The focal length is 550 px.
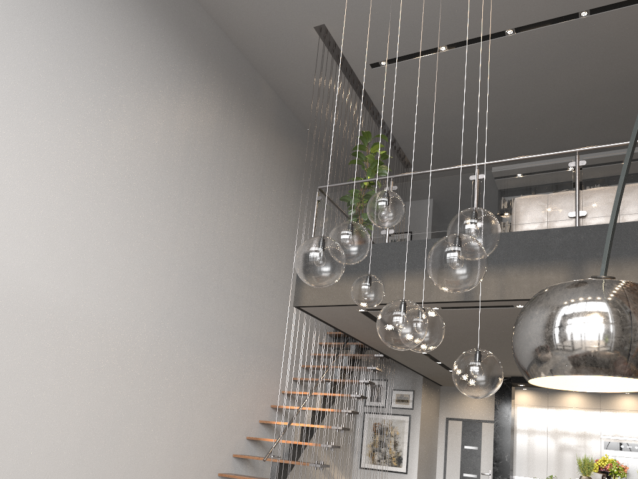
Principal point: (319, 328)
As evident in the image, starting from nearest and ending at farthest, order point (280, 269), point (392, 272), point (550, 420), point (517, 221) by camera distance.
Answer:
point (517, 221), point (392, 272), point (280, 269), point (550, 420)

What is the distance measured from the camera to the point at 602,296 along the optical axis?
3.38 ft

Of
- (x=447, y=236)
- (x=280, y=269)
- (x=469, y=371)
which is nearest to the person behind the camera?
(x=447, y=236)

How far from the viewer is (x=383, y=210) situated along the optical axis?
7.67 ft

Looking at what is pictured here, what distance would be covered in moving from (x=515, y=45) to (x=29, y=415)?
20.5 ft

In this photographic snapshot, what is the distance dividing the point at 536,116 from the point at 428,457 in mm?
5766

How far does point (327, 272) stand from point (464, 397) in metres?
8.44

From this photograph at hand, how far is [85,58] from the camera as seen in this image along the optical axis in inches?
185

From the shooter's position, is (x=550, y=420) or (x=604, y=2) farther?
(x=550, y=420)

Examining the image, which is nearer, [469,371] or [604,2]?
[469,371]

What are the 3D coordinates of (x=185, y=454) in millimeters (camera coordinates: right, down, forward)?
(-1414, 1338, 5799)

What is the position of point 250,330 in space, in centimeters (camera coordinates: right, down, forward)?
(-86, 3, 689)

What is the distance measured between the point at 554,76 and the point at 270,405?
544 centimetres

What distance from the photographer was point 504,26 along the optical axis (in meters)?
5.95

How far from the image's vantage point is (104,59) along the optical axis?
489 cm

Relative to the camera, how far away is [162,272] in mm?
5517

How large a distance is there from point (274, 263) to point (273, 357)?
4.16ft

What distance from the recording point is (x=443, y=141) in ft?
27.1

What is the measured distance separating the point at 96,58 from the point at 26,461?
3.47 metres

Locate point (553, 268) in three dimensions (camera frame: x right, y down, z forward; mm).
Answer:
(1908, -486, 4435)

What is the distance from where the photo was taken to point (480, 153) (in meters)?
8.45

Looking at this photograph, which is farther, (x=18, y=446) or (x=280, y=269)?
(x=280, y=269)

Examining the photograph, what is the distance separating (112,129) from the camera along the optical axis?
496 cm
